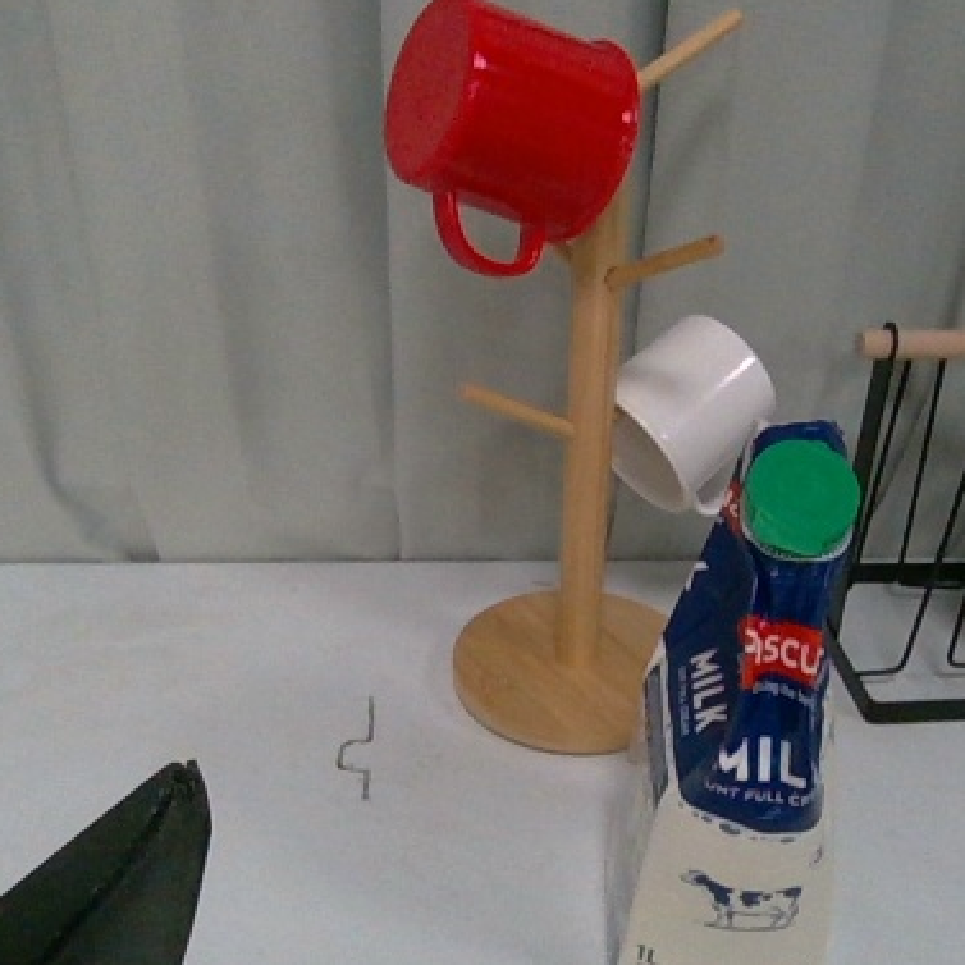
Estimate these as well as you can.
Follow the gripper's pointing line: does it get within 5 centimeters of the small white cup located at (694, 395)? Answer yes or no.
No.
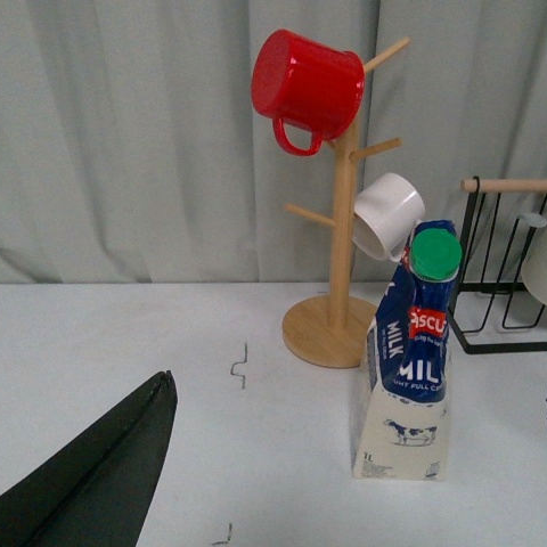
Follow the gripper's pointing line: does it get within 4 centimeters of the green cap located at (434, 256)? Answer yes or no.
No.
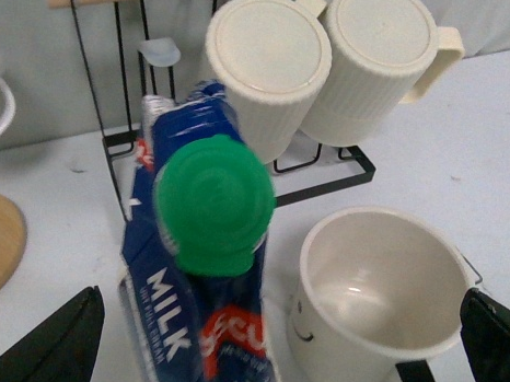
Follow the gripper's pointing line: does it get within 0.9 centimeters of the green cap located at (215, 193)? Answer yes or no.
No.
